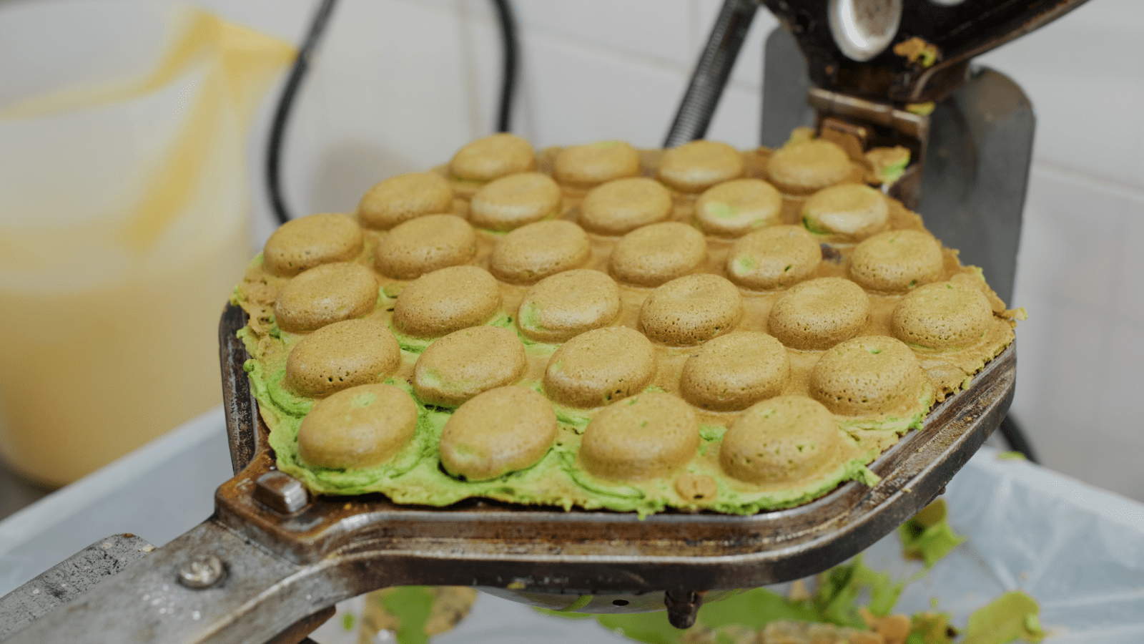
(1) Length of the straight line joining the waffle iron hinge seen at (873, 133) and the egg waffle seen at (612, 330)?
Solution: About 12.5 cm, straight-line.
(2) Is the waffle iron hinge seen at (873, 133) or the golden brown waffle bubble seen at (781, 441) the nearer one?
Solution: Going with the golden brown waffle bubble.
